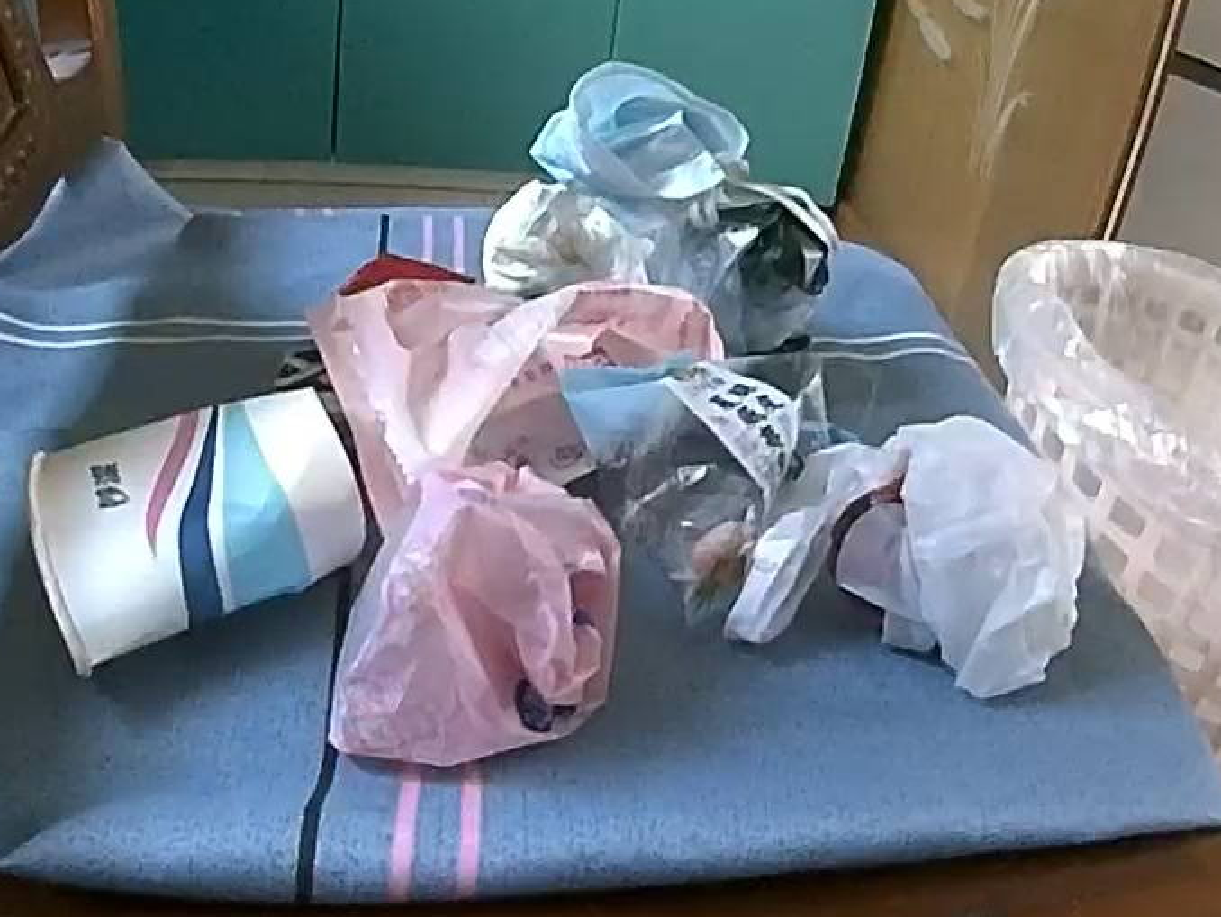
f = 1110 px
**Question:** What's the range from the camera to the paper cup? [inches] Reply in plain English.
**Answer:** The estimated depth of the paper cup from the camera is 10.9 inches.

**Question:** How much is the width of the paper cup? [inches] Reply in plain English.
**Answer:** The paper cup has a width of 3.4 inches.

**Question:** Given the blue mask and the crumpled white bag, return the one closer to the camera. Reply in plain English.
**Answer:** Comparing the blue mask with the crumpled white bag, the nearer to the camera is the crumpled white bag.

